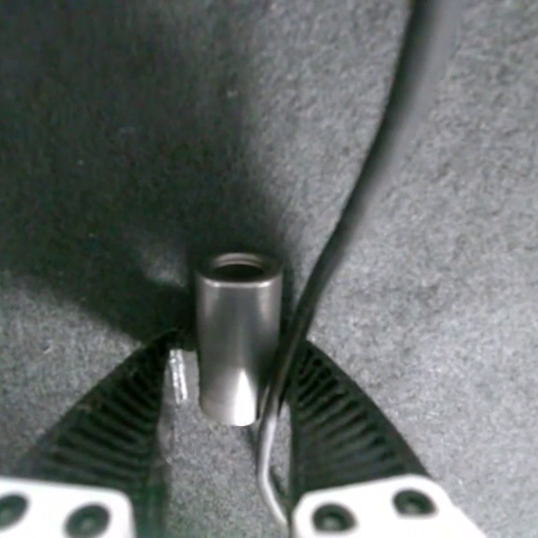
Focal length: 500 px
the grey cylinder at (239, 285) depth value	102 mm
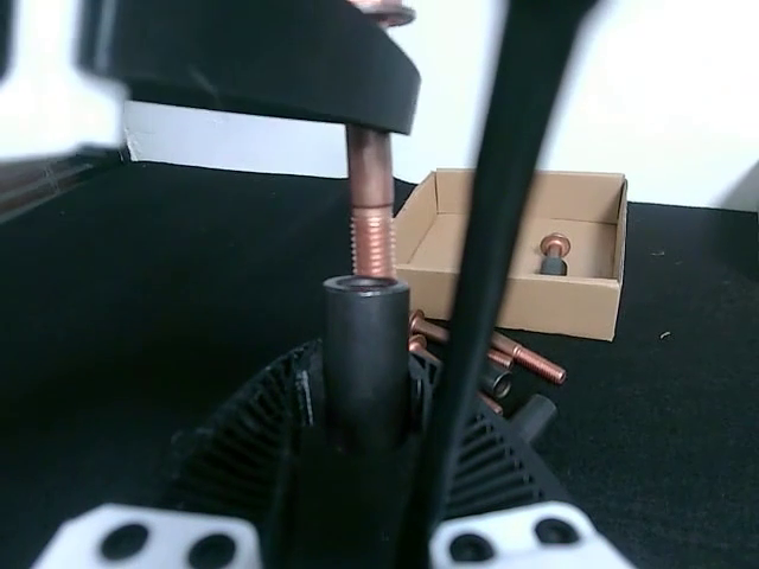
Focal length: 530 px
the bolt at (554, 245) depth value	361 mm
